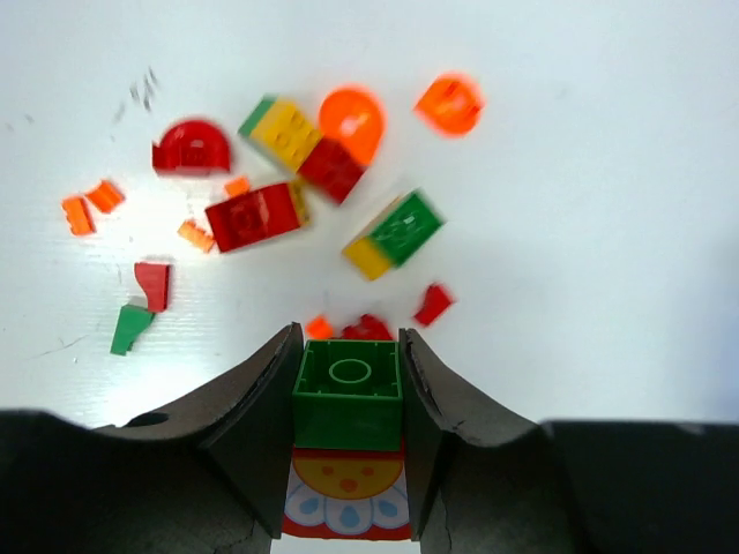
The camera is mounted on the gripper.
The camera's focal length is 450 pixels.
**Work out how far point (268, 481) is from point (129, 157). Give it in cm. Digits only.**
27.7

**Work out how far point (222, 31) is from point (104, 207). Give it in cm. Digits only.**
14.4

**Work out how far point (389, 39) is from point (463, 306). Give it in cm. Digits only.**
21.5

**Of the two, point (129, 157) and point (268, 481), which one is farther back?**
point (129, 157)

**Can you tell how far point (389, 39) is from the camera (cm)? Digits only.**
34.0

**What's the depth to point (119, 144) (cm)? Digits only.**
29.8

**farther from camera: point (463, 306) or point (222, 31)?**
point (463, 306)

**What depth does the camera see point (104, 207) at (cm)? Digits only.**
29.5

